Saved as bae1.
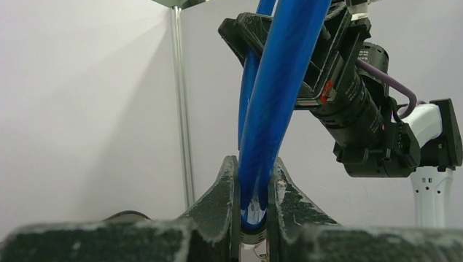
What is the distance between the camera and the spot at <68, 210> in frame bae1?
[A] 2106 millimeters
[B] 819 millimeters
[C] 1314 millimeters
B
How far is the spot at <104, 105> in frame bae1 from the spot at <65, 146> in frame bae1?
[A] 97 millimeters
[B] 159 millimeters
B
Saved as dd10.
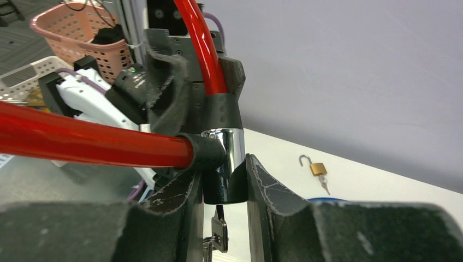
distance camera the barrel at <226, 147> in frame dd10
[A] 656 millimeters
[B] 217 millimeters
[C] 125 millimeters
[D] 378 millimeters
C
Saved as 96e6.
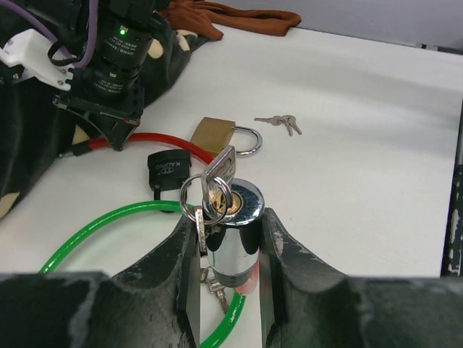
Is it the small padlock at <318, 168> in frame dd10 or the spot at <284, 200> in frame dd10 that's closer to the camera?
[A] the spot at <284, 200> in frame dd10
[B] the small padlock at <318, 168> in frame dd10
A
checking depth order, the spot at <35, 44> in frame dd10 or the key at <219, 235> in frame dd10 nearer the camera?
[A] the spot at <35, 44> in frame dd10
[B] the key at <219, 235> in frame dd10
B
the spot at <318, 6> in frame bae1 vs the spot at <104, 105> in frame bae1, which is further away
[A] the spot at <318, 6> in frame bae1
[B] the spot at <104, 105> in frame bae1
B
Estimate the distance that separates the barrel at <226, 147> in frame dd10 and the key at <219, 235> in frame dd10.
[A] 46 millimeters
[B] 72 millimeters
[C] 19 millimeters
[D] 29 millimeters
A
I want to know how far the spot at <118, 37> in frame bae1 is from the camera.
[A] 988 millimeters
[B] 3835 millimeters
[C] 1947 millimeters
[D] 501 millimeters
A
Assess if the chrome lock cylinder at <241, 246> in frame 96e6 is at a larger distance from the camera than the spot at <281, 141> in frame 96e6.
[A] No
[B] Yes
A
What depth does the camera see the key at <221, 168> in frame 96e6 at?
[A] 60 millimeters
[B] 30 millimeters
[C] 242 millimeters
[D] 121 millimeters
D
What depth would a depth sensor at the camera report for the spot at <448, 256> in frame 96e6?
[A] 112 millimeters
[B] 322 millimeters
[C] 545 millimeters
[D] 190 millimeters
B
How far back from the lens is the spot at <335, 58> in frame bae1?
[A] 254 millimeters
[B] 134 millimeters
A
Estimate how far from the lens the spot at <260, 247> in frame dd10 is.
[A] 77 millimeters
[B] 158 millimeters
A
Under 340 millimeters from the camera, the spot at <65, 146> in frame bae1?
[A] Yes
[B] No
B
